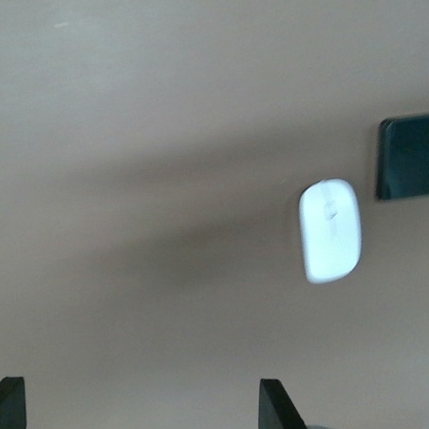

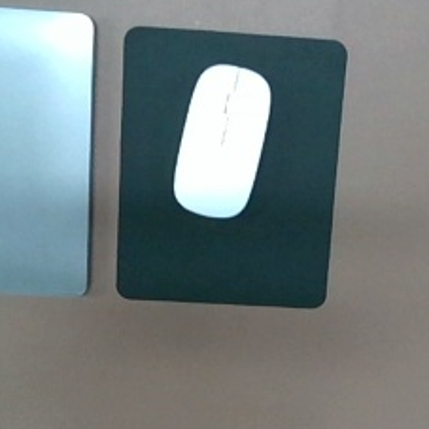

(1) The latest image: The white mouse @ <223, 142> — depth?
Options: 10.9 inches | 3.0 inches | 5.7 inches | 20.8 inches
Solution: 20.8 inches
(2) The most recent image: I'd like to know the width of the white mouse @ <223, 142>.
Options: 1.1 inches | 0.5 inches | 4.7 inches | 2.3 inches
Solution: 2.3 inches
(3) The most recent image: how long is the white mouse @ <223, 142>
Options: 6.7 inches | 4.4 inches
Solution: 4.4 inches
